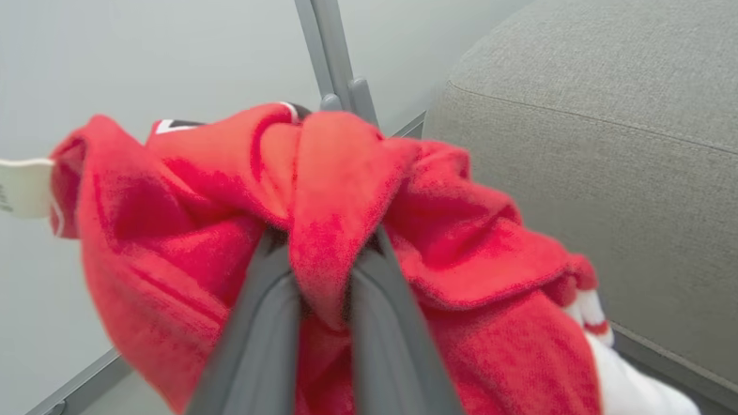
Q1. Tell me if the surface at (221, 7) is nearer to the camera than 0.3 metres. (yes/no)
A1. No

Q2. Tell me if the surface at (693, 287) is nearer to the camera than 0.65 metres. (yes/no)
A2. Yes

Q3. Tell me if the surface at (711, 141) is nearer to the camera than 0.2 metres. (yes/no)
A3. No

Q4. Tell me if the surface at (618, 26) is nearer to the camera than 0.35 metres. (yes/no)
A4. No

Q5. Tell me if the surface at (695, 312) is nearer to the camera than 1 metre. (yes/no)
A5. Yes

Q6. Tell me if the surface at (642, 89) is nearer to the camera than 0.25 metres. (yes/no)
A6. No

